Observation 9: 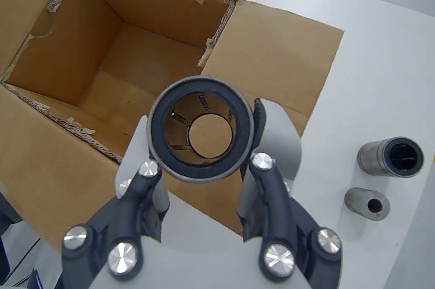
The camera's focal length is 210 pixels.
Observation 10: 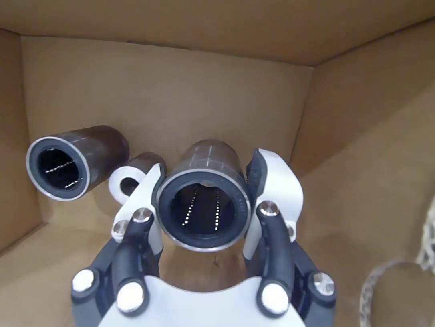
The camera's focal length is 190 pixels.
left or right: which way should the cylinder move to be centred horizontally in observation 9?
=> left
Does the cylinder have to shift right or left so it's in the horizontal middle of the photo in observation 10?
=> right
